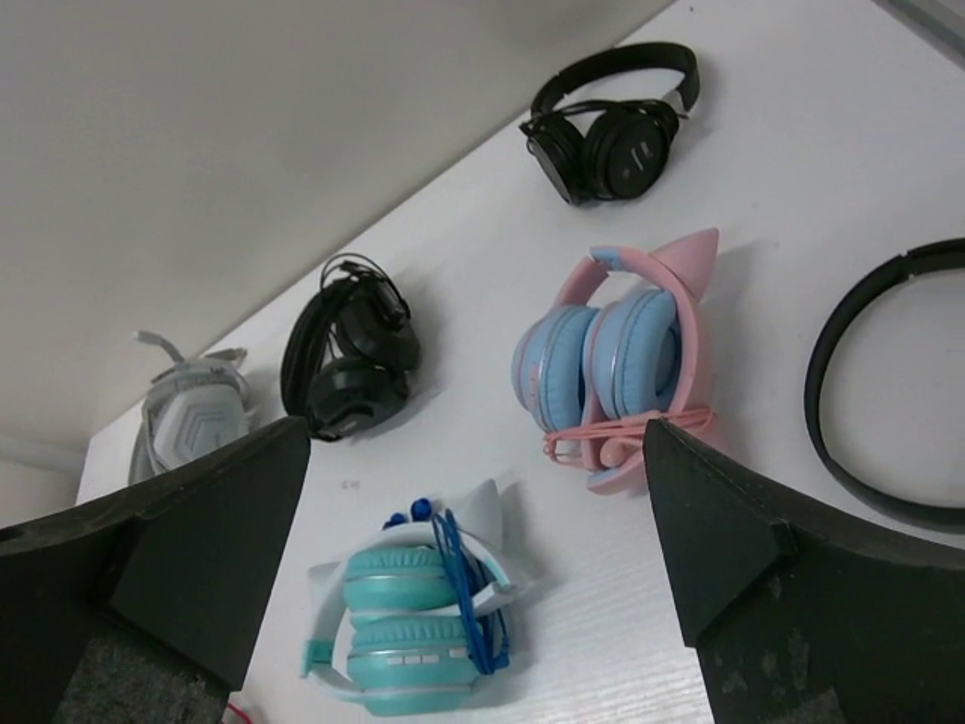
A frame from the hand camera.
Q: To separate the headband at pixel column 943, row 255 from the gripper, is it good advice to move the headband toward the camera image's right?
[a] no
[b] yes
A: [b] yes
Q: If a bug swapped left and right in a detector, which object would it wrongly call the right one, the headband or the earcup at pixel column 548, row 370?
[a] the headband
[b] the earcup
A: [b] the earcup
